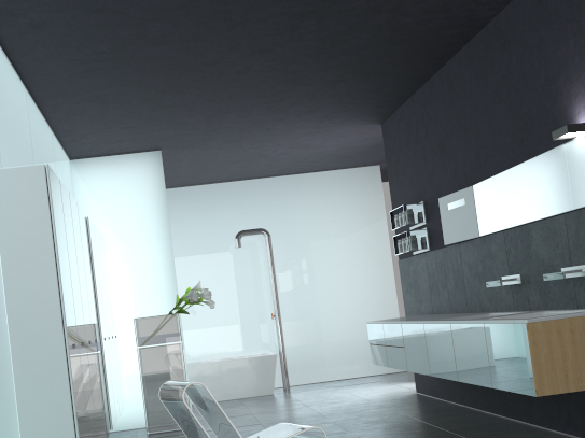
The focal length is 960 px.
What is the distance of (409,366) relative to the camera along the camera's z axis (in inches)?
410

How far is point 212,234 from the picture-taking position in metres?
17.0

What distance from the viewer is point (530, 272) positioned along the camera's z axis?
28.5 feet

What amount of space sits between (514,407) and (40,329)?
5.09 meters

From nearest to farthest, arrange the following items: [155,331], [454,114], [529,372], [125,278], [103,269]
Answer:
[529,372], [454,114], [103,269], [155,331], [125,278]

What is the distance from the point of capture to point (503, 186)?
358 inches

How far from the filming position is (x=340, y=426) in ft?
34.7

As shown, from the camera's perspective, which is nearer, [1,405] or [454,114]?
[1,405]

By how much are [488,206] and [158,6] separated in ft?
13.0

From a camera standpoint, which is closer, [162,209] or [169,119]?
[169,119]

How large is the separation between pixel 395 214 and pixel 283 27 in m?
4.76

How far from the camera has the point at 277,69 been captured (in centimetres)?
975

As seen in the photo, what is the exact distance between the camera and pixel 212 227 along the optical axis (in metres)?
17.0

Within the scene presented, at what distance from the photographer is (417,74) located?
10.8 metres

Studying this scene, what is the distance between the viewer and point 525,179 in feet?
28.1

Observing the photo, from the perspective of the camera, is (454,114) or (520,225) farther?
(454,114)

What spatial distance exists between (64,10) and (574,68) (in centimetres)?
388

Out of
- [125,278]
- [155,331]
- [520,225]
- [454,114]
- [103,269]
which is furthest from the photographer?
[125,278]

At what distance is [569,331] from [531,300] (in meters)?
1.78

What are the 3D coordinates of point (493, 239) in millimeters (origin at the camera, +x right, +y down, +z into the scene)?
(1977, 207, 9537)

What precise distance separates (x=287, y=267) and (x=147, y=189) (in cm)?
461

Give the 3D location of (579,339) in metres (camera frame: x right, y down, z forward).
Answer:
(2.06, 0.87, 6.97)

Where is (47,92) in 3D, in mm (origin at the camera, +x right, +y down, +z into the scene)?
(-2417, -1256, 9386)
